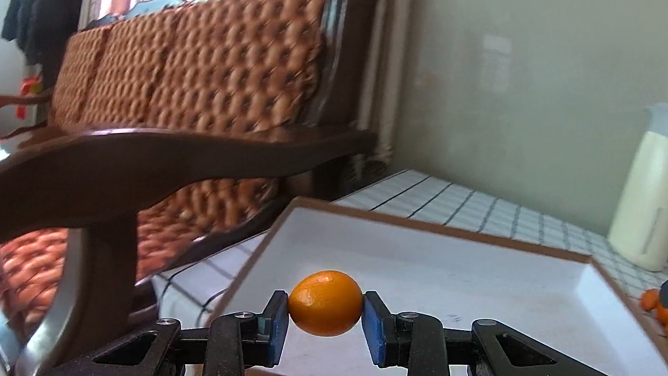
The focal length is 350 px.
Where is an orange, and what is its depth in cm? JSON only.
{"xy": [325, 305], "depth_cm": 13.3}
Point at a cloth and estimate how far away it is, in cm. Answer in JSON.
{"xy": [51, 25], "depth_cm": 124.8}
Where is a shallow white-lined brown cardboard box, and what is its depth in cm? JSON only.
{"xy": [556, 296], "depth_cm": 30.5}
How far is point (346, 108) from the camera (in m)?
0.659
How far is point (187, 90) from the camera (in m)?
0.732
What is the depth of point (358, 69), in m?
0.654
